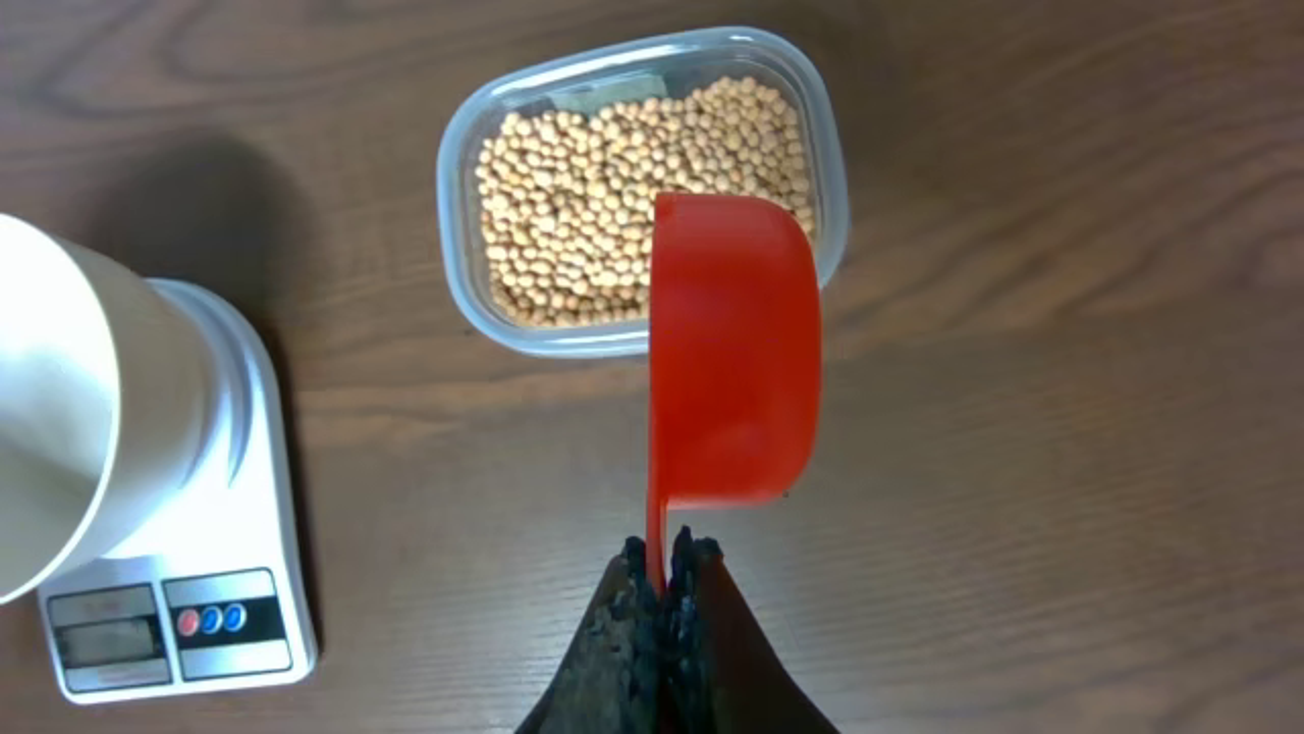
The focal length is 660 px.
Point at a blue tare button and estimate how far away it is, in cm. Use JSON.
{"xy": [237, 614], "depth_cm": 33.7}
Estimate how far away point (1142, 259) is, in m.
0.286
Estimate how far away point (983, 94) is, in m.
0.301
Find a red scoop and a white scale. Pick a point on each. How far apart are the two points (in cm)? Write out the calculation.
Red scoop: pixel (736, 286), depth: about 9.8 cm
White scale: pixel (174, 618), depth: about 34.3 cm
Offset in the image plane: about 29.9 cm
Depth offset = 34.3 - 9.8 = 24.5 cm
Straight-line distance = sqrt(offset in the image plane^2 + depth offset^2) = sqrt(29.9^2 + 24.5^2) = 38.7 cm
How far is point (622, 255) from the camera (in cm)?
27.5
